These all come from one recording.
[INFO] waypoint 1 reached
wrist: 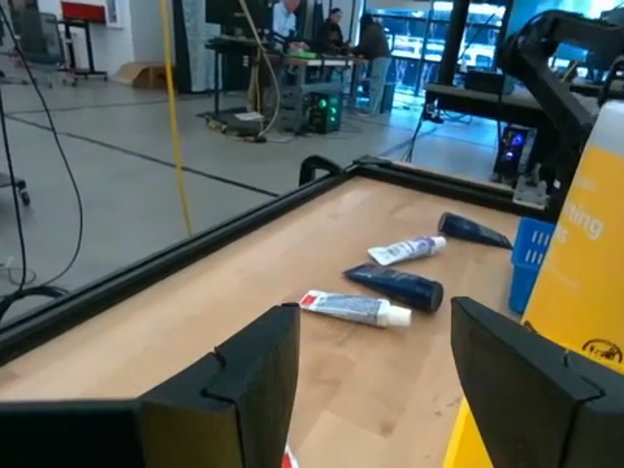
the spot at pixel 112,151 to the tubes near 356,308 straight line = 3.82 m
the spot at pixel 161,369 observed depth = 0.31 m
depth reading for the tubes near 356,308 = 0.37 m
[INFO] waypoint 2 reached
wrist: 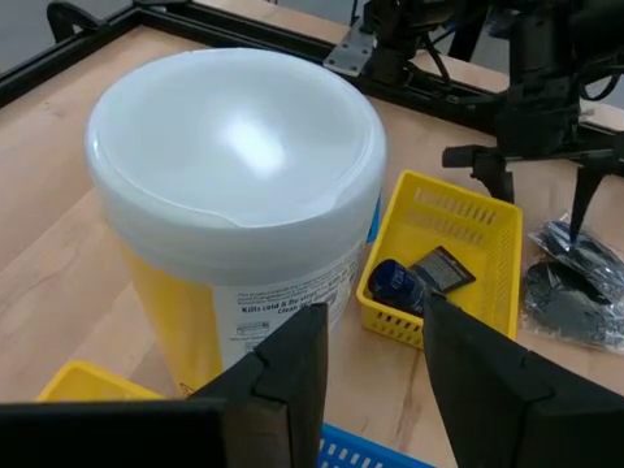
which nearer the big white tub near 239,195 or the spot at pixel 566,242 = the big white tub near 239,195
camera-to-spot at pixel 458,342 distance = 0.08 m
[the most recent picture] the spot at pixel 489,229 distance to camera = 0.38 m
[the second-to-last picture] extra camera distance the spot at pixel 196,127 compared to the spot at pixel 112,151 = 1.14 m
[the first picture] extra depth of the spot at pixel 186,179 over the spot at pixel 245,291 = 2.82 m
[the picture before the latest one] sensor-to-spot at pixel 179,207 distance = 2.72 m
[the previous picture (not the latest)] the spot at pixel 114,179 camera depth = 3.08 m
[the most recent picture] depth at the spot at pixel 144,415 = 0.04 m
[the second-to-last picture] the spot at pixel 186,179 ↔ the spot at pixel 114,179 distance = 0.49 m
